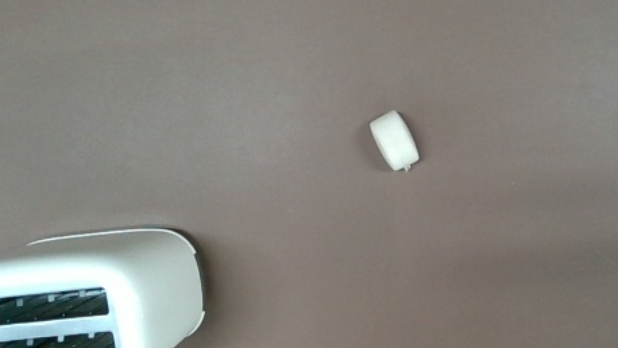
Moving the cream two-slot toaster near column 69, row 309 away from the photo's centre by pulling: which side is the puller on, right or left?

left

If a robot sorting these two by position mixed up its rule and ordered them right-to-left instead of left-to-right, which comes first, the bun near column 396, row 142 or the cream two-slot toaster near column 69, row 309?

the bun

